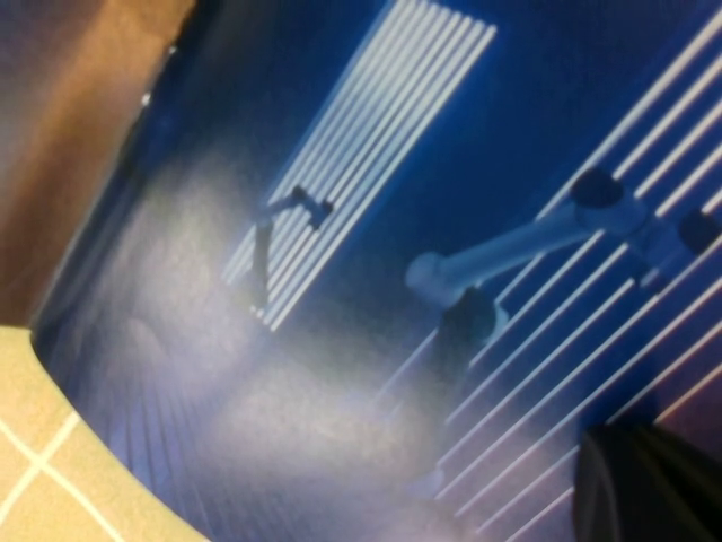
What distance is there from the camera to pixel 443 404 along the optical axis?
4.59 inches

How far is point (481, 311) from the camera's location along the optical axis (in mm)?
109

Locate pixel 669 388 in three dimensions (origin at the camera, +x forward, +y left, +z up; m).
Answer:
(0.106, -0.049, -0.016)

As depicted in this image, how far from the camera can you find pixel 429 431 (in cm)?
11.9

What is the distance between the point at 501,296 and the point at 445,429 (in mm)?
27

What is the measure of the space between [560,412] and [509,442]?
0.41 inches

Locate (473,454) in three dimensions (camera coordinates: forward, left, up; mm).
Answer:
(118, -21, -29)

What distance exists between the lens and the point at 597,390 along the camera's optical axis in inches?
4.23

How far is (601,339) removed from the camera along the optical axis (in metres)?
0.105

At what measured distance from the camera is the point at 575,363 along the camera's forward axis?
10.7 cm

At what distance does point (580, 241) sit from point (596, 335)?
15 mm

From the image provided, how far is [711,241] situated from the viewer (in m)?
0.099

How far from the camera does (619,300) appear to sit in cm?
10.4

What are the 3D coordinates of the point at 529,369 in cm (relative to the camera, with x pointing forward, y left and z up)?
(11.0, -2.8, -1.3)

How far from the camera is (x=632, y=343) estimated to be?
0.346 feet
